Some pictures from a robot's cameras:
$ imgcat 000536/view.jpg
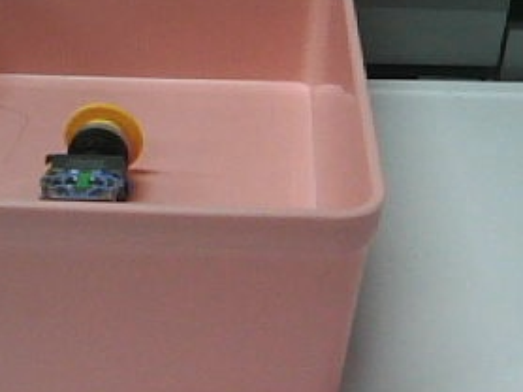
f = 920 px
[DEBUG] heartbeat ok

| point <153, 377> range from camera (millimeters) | 295 |
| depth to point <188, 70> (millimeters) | 568 |
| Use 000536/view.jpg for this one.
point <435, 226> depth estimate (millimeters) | 447 |
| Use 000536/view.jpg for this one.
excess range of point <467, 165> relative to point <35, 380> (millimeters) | 202 |
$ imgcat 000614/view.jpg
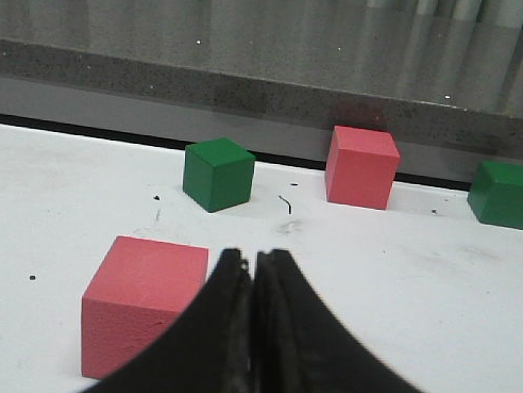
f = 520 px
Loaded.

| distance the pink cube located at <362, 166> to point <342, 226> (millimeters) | 62 |
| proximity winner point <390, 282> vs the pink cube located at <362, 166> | point <390, 282> |
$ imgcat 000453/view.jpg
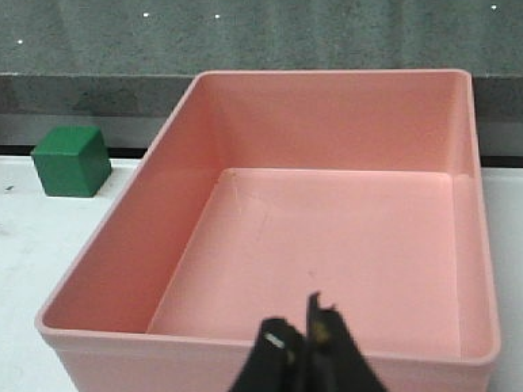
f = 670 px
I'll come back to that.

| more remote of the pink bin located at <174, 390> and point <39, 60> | point <39, 60> |
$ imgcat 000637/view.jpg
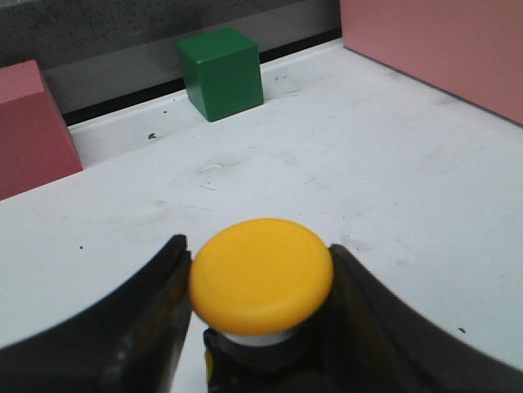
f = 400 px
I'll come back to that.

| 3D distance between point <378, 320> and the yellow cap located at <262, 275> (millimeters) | 31 |
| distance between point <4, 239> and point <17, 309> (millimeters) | 56 |
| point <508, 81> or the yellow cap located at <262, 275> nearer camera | yellow cap located at <262, 275> |
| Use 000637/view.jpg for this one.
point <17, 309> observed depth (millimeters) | 192 |
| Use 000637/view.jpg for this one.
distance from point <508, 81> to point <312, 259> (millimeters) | 221 |
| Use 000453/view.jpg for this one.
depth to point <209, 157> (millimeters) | 613 |
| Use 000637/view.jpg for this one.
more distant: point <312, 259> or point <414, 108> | point <414, 108> |
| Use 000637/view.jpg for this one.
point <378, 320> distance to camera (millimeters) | 76 |
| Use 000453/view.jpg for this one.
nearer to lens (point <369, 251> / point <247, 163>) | point <369, 251> |
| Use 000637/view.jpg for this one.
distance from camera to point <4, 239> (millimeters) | 230 |
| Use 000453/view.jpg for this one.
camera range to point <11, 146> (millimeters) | 725 |
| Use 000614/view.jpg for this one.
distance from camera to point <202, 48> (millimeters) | 617 |
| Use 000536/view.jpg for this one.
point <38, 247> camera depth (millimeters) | 266 |
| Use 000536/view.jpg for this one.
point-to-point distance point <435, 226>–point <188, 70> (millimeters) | 198 |
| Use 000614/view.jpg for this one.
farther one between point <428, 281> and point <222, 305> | point <428, 281> |
